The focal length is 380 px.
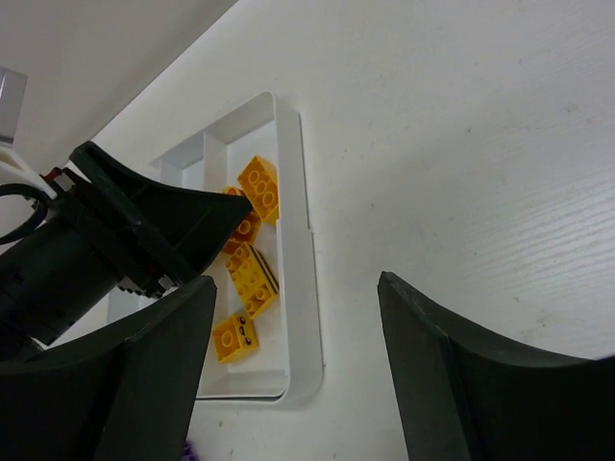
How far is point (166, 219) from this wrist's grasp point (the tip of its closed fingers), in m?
0.127

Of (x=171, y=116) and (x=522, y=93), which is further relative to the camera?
(x=171, y=116)

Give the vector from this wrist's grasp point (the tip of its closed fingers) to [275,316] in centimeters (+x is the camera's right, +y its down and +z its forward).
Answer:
(-2.4, 5.3, 17.9)

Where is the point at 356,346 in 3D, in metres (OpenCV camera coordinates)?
(0.035, 0.084, 0.281)

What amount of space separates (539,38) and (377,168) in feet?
0.453

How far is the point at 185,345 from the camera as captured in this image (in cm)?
11.5

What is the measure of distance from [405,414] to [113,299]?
0.414 metres

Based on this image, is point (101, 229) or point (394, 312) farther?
point (101, 229)

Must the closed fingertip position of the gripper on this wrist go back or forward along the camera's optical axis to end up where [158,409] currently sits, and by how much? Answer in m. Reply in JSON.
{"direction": "back", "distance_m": 0.055}

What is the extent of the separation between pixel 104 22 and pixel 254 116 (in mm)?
300

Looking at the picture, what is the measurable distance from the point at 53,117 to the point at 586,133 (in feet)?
2.460

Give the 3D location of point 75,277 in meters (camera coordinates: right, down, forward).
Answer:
(-0.130, 0.024, 0.209)

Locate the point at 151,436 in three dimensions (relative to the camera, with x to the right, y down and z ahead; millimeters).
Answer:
(-38, 49, 90)

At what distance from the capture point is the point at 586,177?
21.9cm

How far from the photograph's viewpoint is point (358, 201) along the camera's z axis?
30.8 centimetres

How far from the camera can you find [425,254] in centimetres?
26.6

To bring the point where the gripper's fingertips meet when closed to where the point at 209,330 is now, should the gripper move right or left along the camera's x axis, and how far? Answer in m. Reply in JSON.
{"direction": "left", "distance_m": 0.032}

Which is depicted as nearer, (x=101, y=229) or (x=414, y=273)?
(x=101, y=229)

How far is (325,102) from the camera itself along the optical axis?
13.92 inches

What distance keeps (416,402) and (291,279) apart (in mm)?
195

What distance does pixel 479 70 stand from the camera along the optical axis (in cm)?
27.2

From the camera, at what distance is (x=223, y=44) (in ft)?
1.580

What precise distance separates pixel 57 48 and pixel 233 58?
0.275 metres

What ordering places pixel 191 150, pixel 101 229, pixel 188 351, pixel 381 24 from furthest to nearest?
1. pixel 191 150
2. pixel 381 24
3. pixel 101 229
4. pixel 188 351

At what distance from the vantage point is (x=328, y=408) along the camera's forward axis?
0.931 feet

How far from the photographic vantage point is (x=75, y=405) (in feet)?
0.201

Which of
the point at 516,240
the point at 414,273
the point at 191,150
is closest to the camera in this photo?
the point at 516,240
